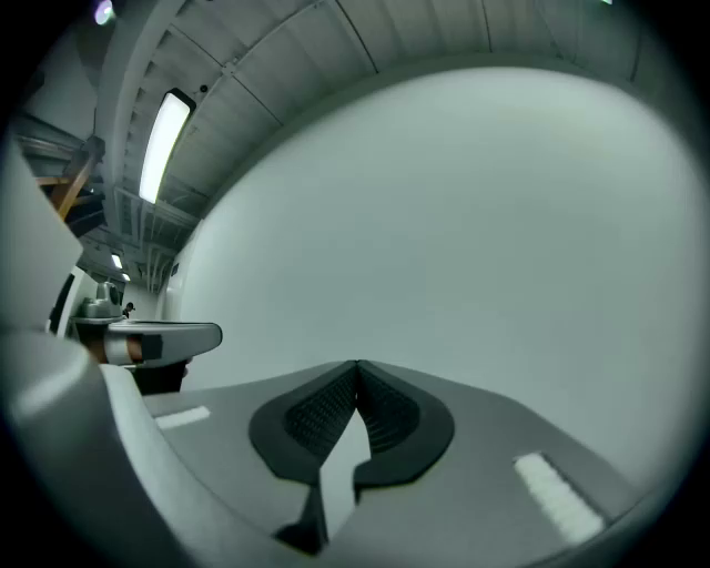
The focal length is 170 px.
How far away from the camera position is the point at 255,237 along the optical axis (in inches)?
19.38

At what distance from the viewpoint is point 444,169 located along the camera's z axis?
27.8cm

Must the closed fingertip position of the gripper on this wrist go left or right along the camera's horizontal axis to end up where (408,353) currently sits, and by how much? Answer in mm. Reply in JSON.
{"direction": "right", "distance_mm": 81}

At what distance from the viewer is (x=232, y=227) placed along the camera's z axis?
62.5 cm

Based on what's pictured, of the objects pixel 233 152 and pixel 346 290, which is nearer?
pixel 346 290

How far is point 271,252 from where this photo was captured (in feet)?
1.42

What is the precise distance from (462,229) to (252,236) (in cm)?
59.8

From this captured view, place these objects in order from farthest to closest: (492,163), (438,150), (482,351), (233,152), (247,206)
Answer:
1. (233,152)
2. (247,206)
3. (438,150)
4. (492,163)
5. (482,351)

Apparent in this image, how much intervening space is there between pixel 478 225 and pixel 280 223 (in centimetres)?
48.5

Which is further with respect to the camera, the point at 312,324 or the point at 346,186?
the point at 346,186

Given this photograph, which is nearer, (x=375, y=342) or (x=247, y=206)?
(x=375, y=342)

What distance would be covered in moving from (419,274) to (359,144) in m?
0.41

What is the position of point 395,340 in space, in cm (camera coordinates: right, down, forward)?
(5.6, 9.4, 25.0)

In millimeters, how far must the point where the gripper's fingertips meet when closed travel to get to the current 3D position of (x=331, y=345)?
202

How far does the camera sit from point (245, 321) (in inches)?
16.28

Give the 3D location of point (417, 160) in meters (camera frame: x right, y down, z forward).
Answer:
(0.125, -0.259, 0.307)

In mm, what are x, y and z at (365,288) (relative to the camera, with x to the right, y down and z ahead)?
(10, 16, 292)

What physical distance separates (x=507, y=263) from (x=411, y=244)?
0.16m

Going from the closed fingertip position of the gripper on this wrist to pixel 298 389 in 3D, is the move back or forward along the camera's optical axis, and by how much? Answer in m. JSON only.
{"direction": "back", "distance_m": 0.040}

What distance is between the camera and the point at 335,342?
289 mm

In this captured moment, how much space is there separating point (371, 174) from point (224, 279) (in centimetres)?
61.8

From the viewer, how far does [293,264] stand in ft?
1.25

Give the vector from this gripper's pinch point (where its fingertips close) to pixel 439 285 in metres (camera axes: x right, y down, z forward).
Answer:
(0.129, -0.044, 0.136)

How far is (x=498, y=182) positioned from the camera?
228 millimetres

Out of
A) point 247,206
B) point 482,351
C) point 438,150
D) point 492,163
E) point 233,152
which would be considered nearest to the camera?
point 482,351

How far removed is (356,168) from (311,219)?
6.80 inches

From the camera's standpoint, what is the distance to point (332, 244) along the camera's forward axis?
345 mm
